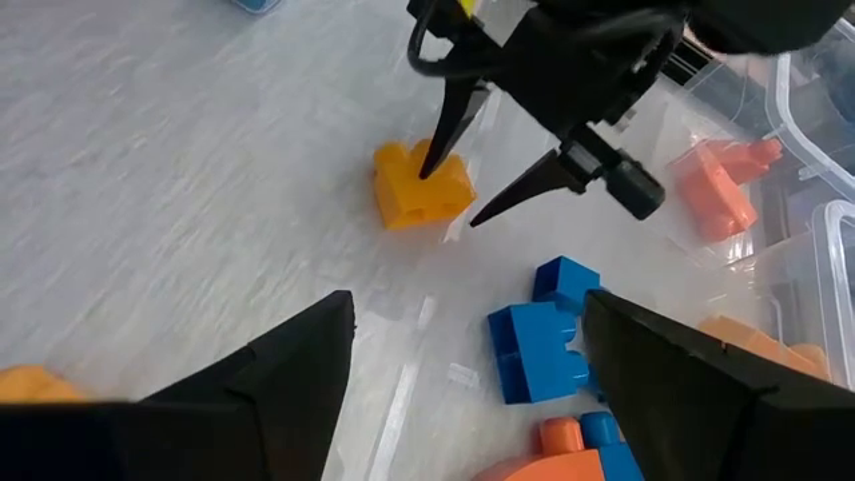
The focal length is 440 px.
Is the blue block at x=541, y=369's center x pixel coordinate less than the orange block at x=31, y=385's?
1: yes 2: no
2: no
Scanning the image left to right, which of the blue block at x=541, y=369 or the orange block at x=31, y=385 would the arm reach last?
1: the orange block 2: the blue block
2: the blue block
